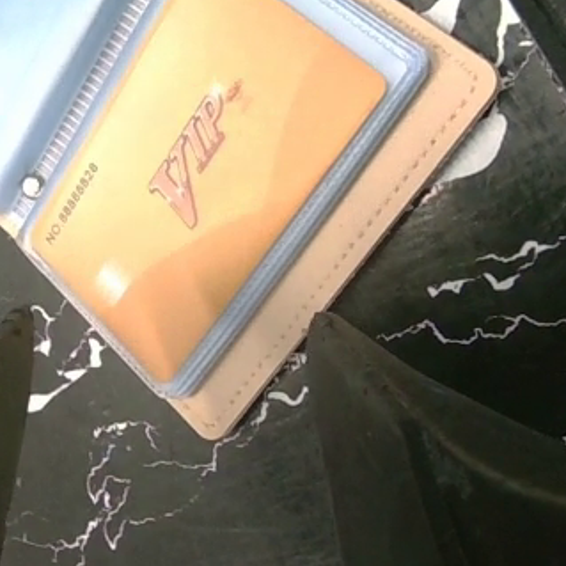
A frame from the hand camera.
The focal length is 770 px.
Input: If this photo were printed on thin paper and viewed from the back against a light, which side would the soft card holder near x=167, y=91 be on, left or right?
Output: right
Input: After a horizontal flip (left swapped with right), which half of the image would the part of the soft card holder near x=167, y=91 be in, right or left?
Output: right
